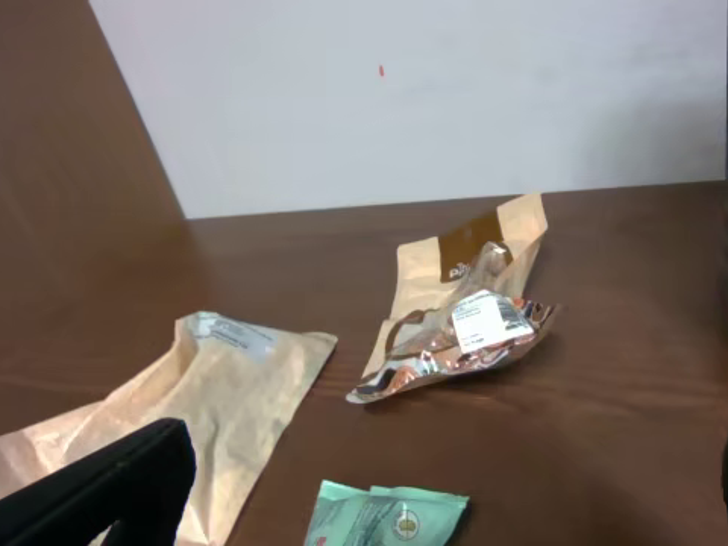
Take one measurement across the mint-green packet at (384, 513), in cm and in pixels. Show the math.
Real span ≈ 7.6 cm
Opposite edges: (313, 513), (461, 513)
Span in pixels = 461 - 313 = 148 px
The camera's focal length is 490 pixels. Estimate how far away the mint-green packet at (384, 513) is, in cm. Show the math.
Distance = focal length × real span / span in pixels = 490 × 7.6 / 148 = 25.2 cm
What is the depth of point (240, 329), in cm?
37.7
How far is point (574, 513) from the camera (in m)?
0.257
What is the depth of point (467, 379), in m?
0.356
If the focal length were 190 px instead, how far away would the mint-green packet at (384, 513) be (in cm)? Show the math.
Distance = focal length × real span / span in pixels = 190 × 7.6 / 148 = 9.8 cm
